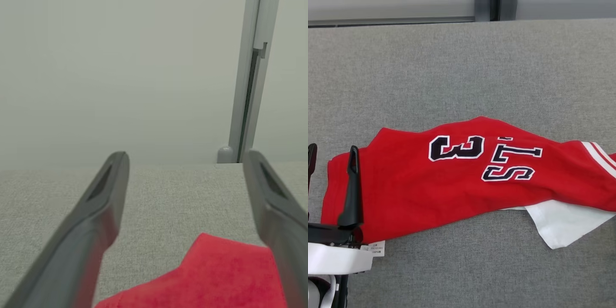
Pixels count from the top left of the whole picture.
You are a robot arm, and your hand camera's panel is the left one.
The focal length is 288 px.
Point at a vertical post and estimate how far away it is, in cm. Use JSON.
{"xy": [255, 37], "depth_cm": 64.2}
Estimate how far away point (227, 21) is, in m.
0.622
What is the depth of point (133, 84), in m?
0.660
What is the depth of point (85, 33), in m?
0.602
